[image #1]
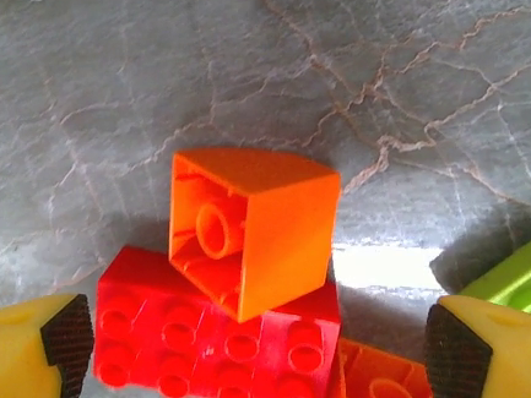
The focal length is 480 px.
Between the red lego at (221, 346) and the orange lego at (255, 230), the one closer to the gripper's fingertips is the orange lego.
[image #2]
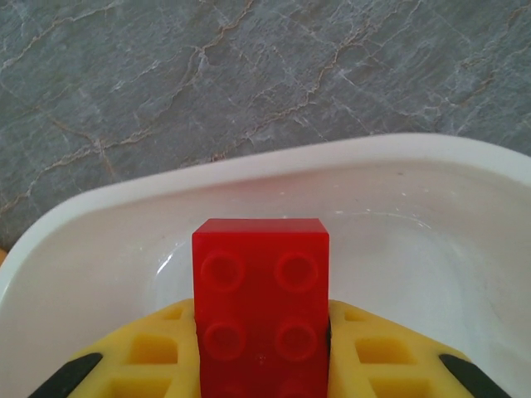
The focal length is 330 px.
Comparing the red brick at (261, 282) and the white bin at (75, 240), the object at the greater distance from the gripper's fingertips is the white bin.
